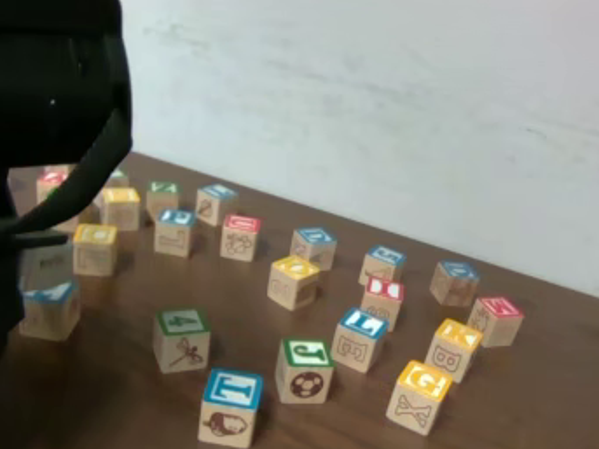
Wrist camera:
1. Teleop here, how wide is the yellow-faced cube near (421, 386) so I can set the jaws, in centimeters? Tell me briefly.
Maybe 3.0 centimetres.
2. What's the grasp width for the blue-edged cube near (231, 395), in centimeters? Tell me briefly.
Roughly 3.0 centimetres.
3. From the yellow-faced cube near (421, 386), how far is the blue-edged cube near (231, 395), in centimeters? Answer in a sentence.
That's roughly 12.1 centimetres.
